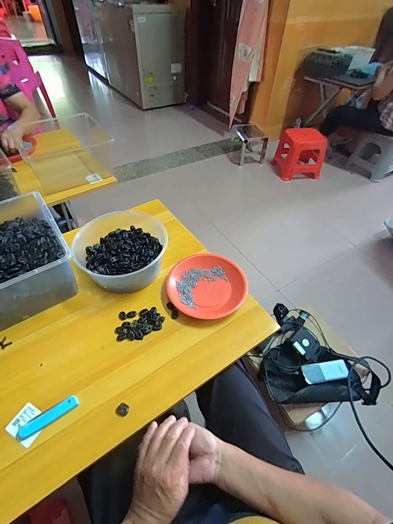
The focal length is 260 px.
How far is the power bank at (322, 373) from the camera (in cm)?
74.5
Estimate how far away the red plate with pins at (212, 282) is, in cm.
64.7
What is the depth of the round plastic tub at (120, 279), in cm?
67.5
